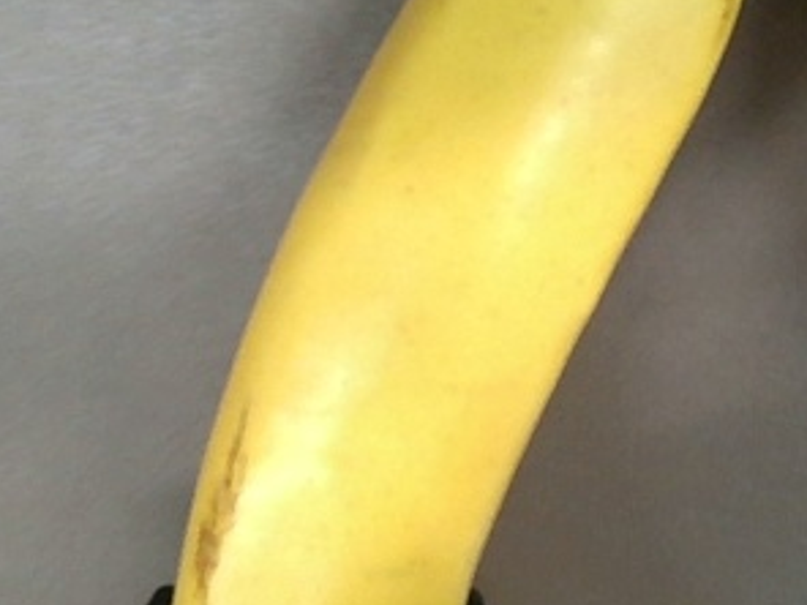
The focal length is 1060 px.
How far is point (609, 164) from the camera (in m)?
0.11
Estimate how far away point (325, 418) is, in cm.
10.7
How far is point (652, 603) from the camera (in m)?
0.17
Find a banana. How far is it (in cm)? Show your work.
Pixel: (538, 80)
Edge pixels: (263, 288), (550, 393)
Size in the image = sqrt((550 - 263)^2 + (393 - 288)^2) = 306 px
Physical size ≈ 3.3 cm
Distance = focal length * physical size / size in the image = 1060 * 3.3 / 306 = 11.4 cm
